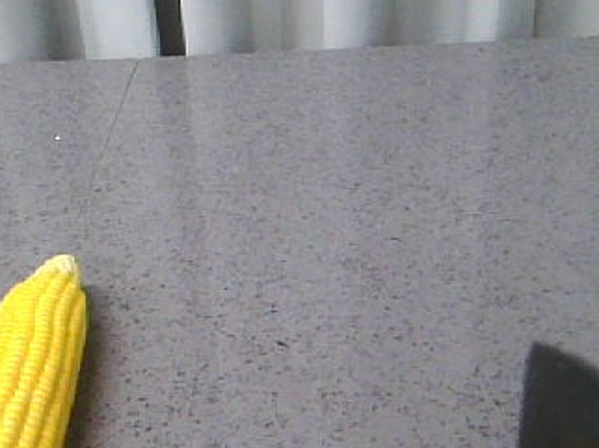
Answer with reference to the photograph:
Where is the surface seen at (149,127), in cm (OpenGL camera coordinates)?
(-10.5, 6.8, -63.7)

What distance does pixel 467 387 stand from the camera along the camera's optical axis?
0.412 meters

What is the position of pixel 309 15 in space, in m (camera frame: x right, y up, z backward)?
(0.008, 0.169, -0.741)

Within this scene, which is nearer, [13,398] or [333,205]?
[13,398]

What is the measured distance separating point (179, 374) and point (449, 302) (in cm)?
13.9

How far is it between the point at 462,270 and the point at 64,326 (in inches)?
8.16

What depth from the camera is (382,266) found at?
19.26 inches

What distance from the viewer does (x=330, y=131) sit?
0.621 m

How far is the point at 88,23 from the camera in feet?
2.463

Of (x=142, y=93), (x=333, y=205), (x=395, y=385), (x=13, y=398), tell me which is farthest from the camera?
(x=142, y=93)

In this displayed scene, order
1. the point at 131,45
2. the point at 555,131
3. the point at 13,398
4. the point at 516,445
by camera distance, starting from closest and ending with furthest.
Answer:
the point at 13,398, the point at 516,445, the point at 555,131, the point at 131,45

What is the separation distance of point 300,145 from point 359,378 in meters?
0.225

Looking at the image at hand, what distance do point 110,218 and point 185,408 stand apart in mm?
170

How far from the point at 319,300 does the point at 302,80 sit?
0.267 metres

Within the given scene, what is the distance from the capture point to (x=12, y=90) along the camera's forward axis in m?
0.698

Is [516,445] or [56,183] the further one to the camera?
[56,183]

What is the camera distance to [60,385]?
0.372 meters

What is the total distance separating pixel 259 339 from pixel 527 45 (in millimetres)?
399

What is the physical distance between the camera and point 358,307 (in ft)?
1.513

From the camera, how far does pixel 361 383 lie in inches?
16.35

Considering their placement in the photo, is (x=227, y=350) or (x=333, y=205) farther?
(x=333, y=205)

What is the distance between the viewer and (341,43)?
745 mm

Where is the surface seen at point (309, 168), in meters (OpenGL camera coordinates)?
(0.006, 0.035, -0.579)
